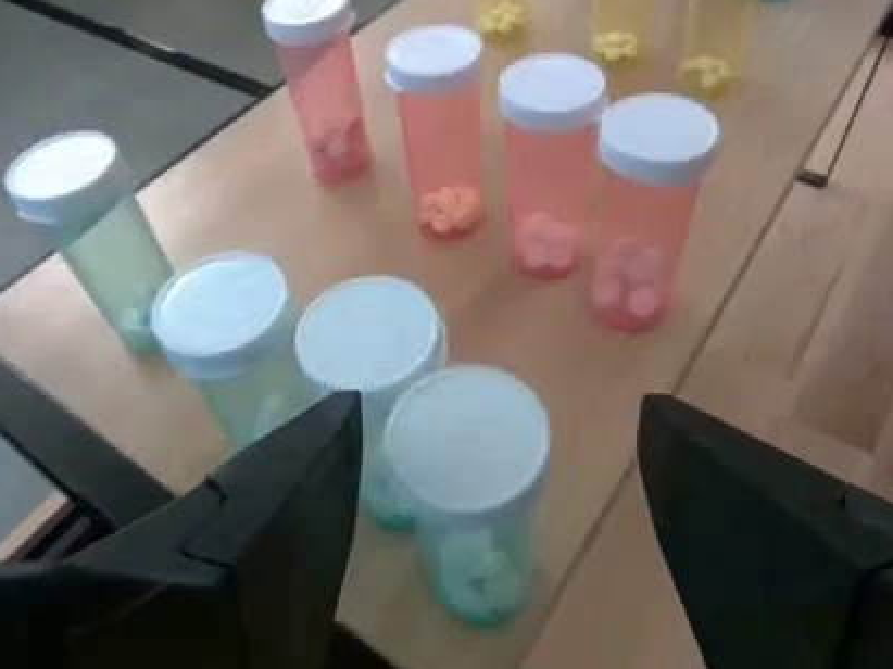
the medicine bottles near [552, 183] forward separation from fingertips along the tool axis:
9 centimetres
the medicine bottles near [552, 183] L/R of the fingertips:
right
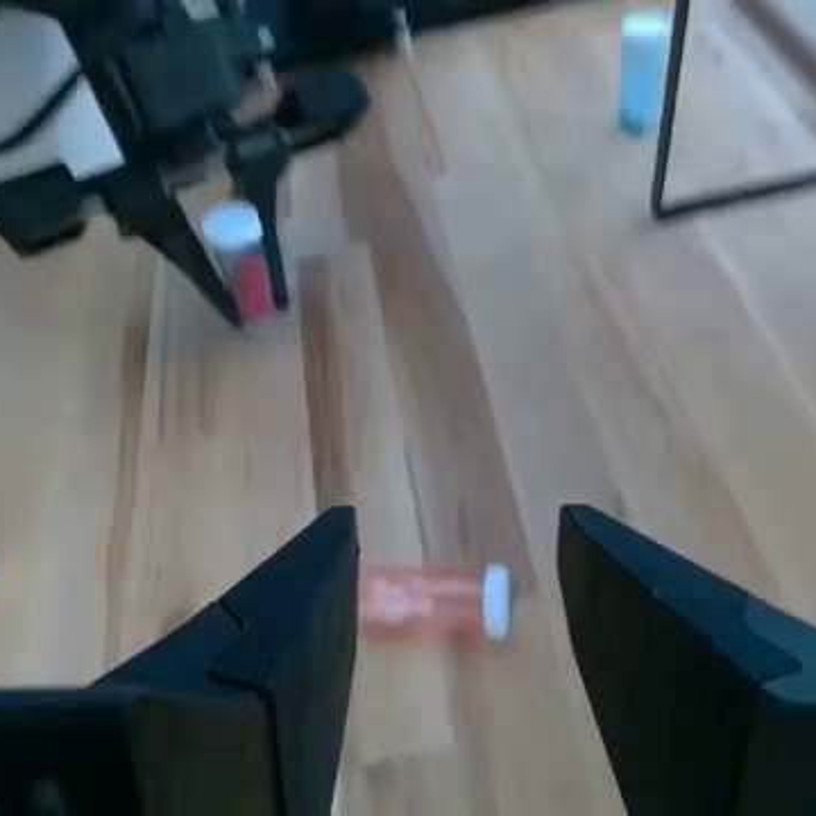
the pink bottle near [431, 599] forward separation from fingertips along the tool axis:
16 centimetres
